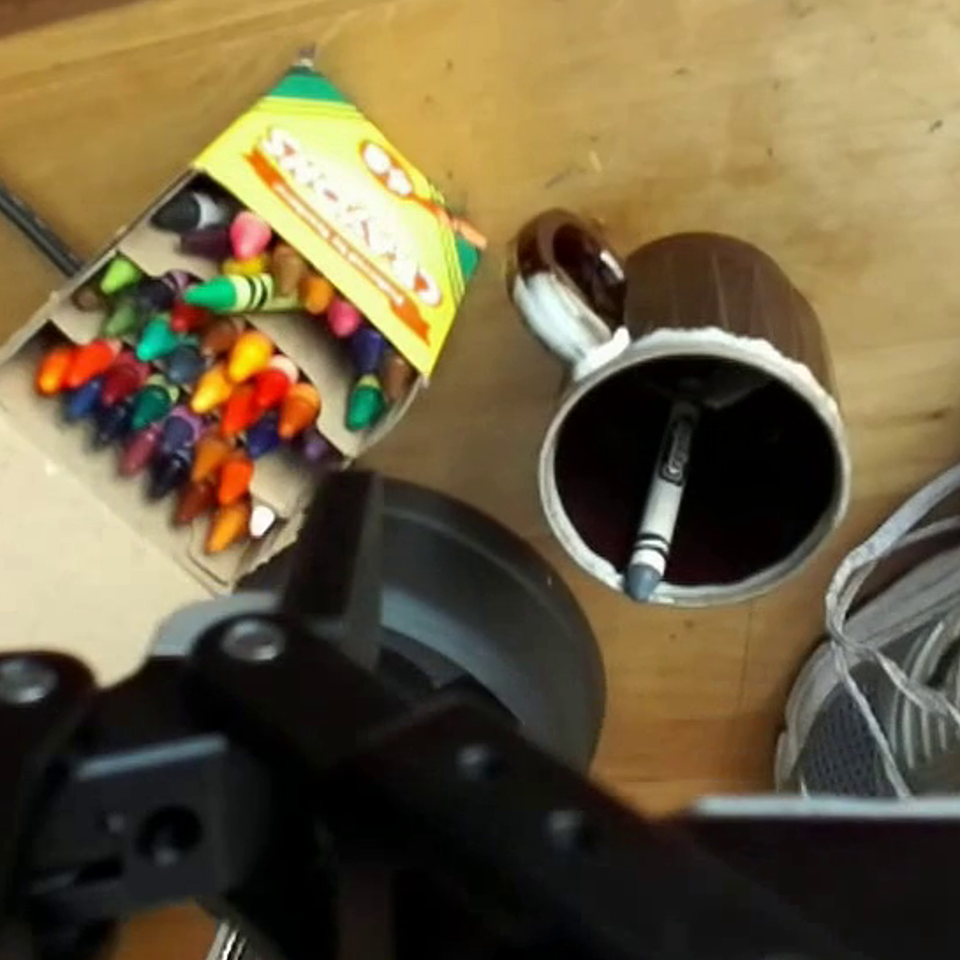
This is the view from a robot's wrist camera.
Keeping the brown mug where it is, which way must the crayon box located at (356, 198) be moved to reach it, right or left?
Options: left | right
right
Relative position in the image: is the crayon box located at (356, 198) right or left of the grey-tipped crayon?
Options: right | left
left
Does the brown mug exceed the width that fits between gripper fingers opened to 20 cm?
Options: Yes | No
No
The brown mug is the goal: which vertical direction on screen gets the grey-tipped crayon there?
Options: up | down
up
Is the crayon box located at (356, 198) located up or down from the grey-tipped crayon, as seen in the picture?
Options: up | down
up
